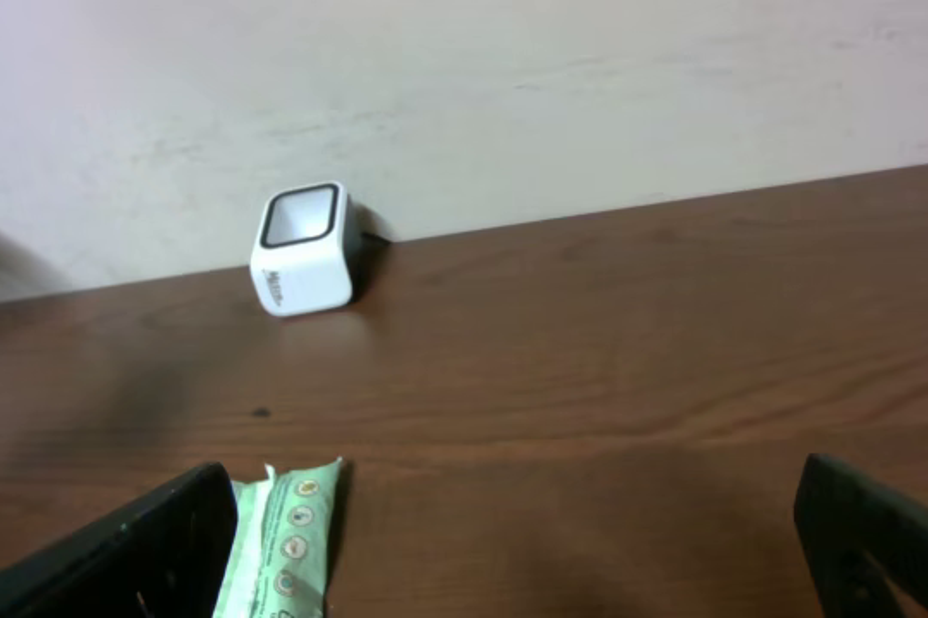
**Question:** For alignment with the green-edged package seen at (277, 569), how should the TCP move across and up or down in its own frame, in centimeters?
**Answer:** 10.9 cm to the left, 15.0 cm down.

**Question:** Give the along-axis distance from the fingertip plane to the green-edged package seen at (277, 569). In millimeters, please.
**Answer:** 114 mm.

